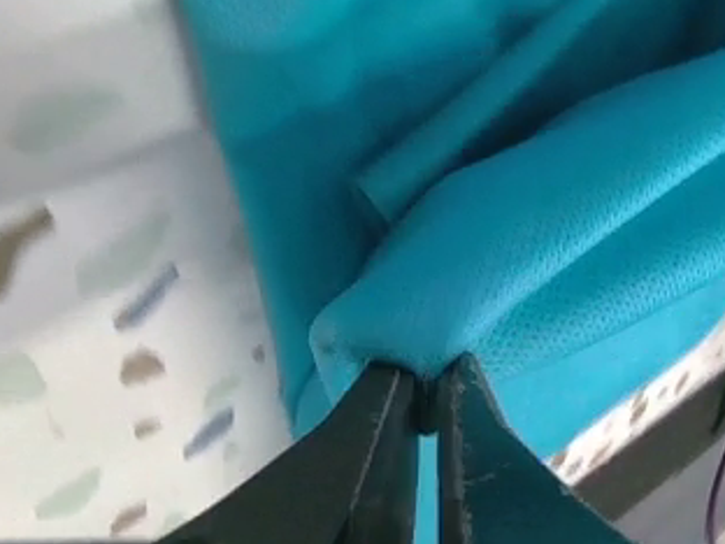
Under 20 inches from the camera, point (x=101, y=426)? Format: JSON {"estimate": true}
How far is point (x=284, y=514) from where the picture was taken, in inches? Format: JSON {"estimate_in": 3.3}
How far do you reckon point (x=101, y=426) is from point (x=73, y=156), in inches? Format: JSON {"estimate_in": 2.9}
Compute the depth of point (x=593, y=212) in camera coordinates. [inches] Format: JSON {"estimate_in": 5.4}
Find the real distance, not the image one, between point (x=530, y=122) and point (x=593, y=212). [inches] Format: JSON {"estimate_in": 2.1}
